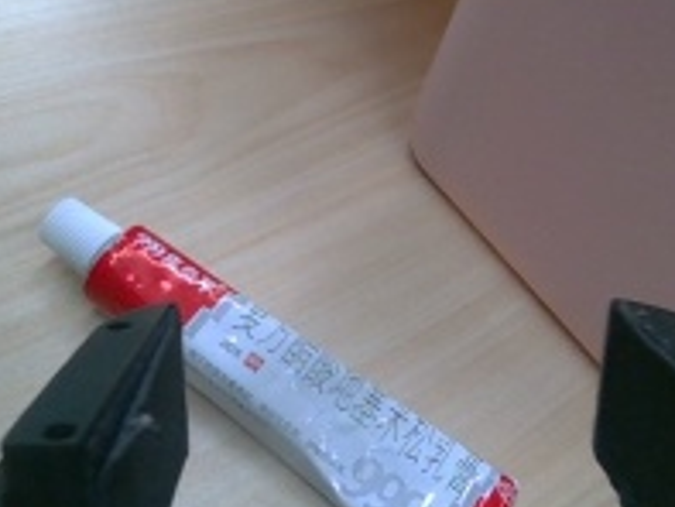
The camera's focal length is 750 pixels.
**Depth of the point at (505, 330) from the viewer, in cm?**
Roughly 21 cm.

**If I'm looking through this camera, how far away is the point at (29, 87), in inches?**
It's about 9 in away.

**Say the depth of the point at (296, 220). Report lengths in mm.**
About 215 mm from the camera.

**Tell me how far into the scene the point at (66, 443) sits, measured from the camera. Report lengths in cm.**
About 7 cm.

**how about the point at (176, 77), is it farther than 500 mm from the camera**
No.

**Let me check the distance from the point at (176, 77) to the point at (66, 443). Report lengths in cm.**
Close to 19 cm.

